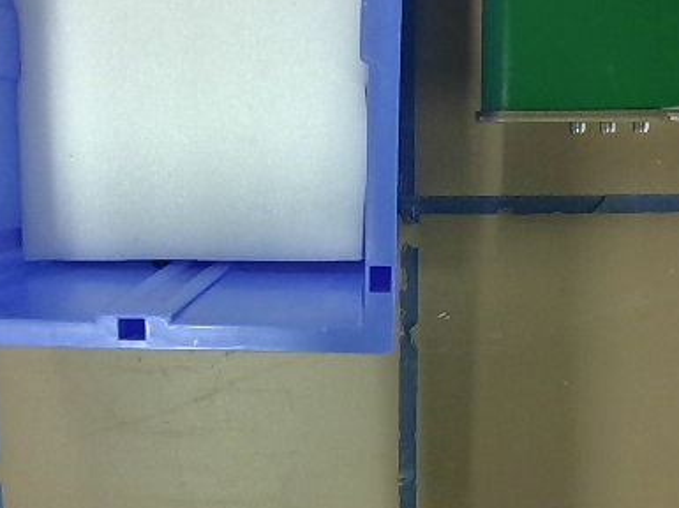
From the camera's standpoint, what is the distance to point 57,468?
48.0cm

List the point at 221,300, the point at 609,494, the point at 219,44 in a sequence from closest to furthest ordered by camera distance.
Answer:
1. the point at 221,300
2. the point at 219,44
3. the point at 609,494

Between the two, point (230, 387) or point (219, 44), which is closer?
point (219, 44)

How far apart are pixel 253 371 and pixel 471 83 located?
199mm

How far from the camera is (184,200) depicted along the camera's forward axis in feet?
1.368

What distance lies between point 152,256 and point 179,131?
0.064 meters

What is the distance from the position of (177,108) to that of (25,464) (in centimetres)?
23.2

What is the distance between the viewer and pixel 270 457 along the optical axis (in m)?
0.471

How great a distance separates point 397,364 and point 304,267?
0.272 ft

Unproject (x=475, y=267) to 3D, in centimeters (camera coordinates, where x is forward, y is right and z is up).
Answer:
(44.8, 7.5, -0.7)

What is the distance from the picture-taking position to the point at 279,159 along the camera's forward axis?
412mm

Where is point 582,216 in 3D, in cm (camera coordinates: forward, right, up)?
(44.0, 13.2, 2.1)

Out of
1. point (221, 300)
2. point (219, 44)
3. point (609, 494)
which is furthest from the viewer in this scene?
point (609, 494)

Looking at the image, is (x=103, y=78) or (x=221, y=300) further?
(x=103, y=78)

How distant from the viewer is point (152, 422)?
0.472 meters

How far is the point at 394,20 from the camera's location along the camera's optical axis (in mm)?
301

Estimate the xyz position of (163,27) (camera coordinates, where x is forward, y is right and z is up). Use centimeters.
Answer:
(40.8, -8.6, 11.0)

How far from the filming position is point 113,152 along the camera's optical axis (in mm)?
415

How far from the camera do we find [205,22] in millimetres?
407

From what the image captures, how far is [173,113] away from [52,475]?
0.228 m

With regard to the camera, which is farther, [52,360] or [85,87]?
[52,360]

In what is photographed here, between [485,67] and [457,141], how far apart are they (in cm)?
7.3

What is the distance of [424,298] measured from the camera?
0.452 meters
